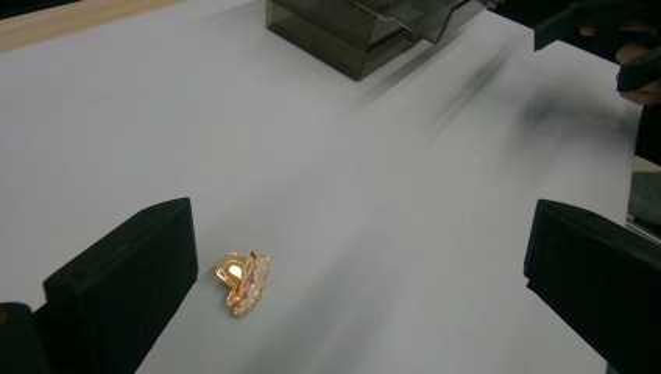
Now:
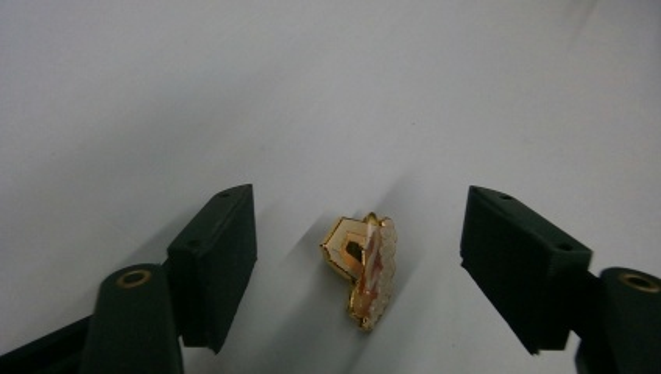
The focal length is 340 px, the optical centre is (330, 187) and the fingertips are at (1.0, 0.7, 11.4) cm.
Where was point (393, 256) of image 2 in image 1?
[265, 277]
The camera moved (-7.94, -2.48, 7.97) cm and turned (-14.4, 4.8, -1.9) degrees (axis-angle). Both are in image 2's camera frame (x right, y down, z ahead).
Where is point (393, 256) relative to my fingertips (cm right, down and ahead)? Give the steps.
Same point in image 1: (265, 277)
Lens distortion: small
Corrected for the turn = (265, 277) rotated by (14.4, -4.8, 1.9) degrees = (236, 188)
Shift in x = 236 - 393 = -157 px
Pixels from centre = 236 - 330 = -94 px
Depth = (focal length × move right - pixels from centre × move ahead) / shift = (340 × (-7.94) - (-94) × 7.97) / (-157) = (-2699.6 - (-749.18)) / (-157) = -1950.42 / (-157) = 12.4 cm
Right of the camera = (x - centre x) × depth / focal length = (393 - 330) × 12.4 / 340 = 2.3 cm
Down from the camera = (y - centre y) × depth / focal length = (256 - 187) × 12.4 / 340 = 2.5 cm
Offset = (right, down, depth) - fingertips = (2.3, 2.5, 12.4) - (1.0, 0.7, 11.4) = (1.3, 1.8, 1.0) cm
If I closed now, would that point be between the fingertips? no
